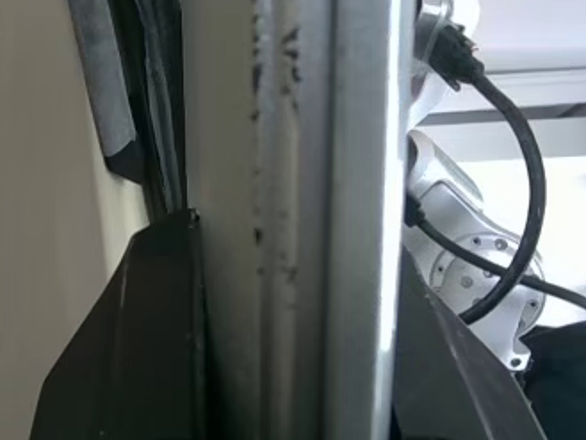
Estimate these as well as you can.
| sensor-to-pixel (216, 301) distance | 2.6 inches |
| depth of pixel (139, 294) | 2.8 inches |
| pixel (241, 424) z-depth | 2.5 inches |
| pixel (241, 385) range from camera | 2.5 inches |
